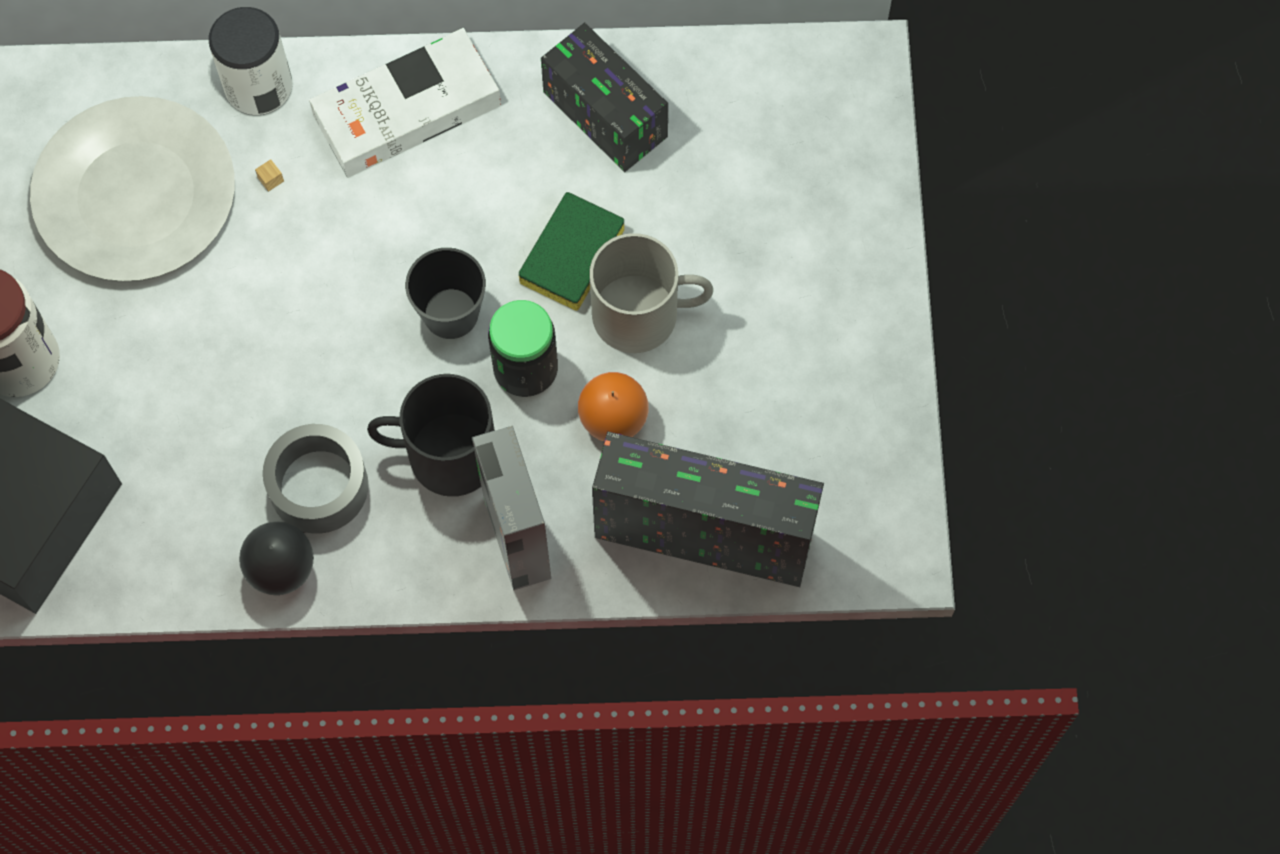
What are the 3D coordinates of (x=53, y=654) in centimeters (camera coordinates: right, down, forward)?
(-80.6, 31.3, 331.5)

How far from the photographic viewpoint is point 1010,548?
3.37 meters

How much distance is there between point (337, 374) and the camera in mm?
2498

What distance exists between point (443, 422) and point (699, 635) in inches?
37.08

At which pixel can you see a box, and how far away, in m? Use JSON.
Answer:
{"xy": [604, 97], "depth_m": 2.521}

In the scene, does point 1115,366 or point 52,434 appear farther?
point 1115,366

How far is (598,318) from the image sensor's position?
246.8cm

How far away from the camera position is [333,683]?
330.1cm

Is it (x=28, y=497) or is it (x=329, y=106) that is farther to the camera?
(x=329, y=106)

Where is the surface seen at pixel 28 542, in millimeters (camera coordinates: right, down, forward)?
(-594, 112, 2341)

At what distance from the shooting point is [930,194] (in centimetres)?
355.8

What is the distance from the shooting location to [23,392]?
2475 mm

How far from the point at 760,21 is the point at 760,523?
2.800 ft

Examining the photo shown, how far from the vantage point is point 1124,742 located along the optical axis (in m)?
3.27

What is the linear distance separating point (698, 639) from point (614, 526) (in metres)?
0.96

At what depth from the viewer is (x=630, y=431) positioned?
243.1cm

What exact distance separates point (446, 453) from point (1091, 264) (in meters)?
1.38

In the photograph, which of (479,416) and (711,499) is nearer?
(711,499)
